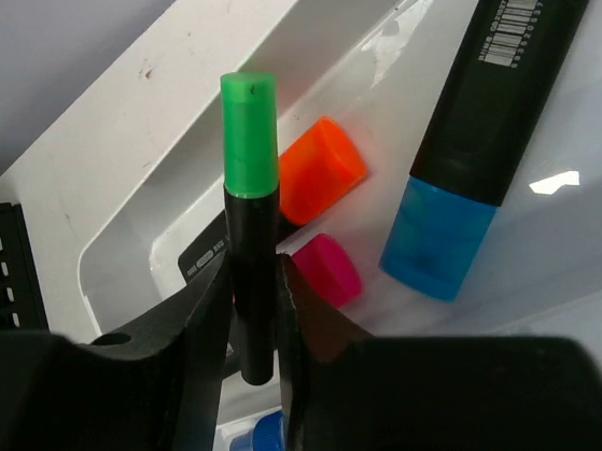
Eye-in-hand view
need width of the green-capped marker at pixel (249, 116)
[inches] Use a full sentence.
The green-capped marker at pixel (249, 116) has a width of 0.6 inches.
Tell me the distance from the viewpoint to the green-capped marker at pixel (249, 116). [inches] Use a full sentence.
The range from the camera to the green-capped marker at pixel (249, 116) is 4.2 inches.
